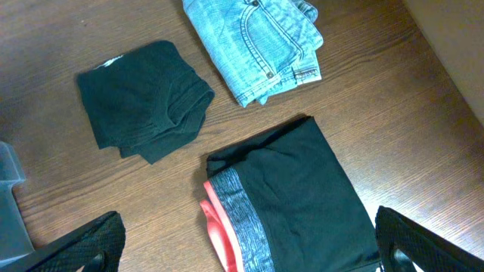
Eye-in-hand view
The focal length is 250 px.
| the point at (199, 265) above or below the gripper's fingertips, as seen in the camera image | below |
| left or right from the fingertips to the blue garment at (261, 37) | right |
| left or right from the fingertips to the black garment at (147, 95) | left |
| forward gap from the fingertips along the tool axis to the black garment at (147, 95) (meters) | 0.26 |
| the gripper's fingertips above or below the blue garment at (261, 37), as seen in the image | below |
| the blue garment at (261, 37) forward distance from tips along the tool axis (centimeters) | 31 |
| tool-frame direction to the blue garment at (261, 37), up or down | up |
